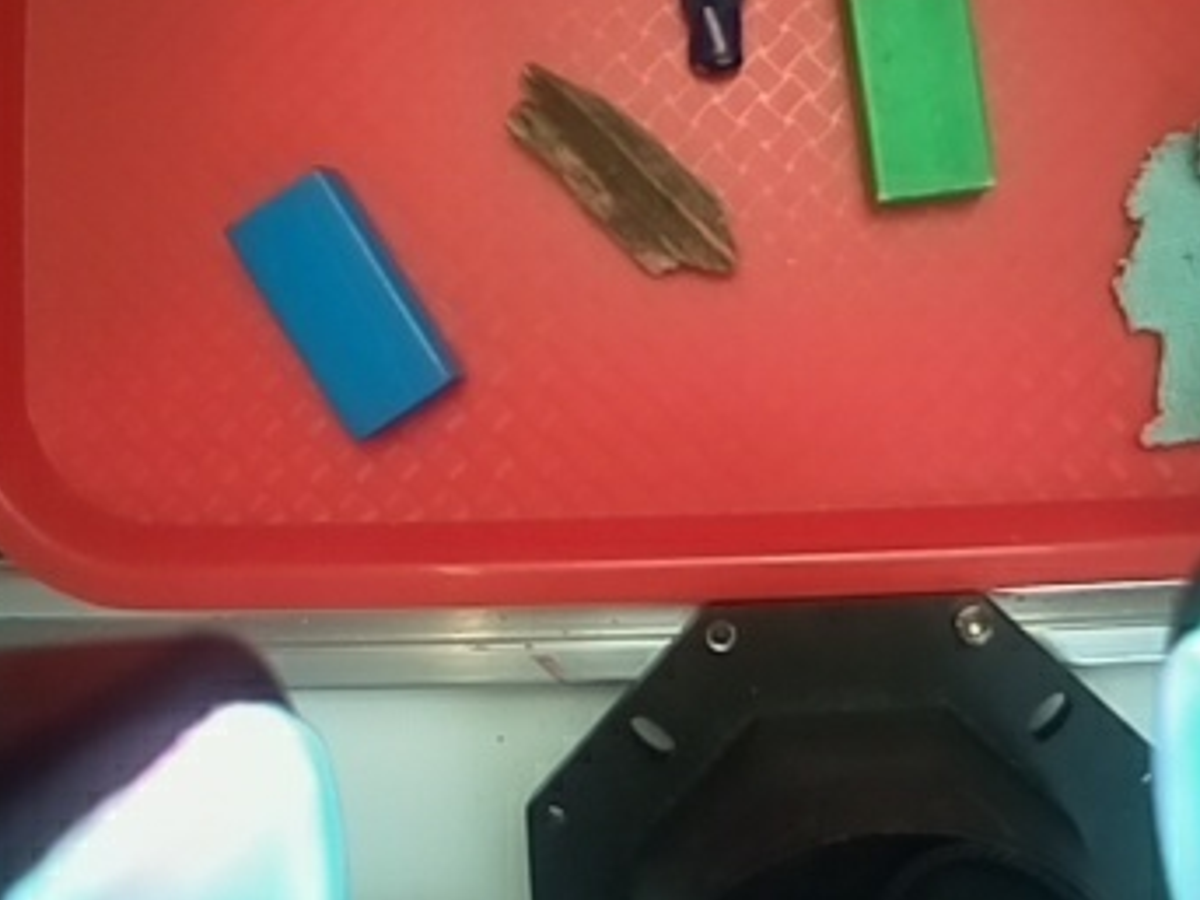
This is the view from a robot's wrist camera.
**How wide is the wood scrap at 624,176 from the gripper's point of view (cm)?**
2.5 centimeters.

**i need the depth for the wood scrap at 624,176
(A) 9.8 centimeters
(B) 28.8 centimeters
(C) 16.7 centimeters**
(B) 28.8 centimeters

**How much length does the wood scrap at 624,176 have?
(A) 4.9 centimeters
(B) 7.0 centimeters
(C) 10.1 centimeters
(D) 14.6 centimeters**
(B) 7.0 centimeters

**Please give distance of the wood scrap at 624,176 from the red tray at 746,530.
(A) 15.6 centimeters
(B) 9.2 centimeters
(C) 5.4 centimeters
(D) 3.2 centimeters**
(B) 9.2 centimeters

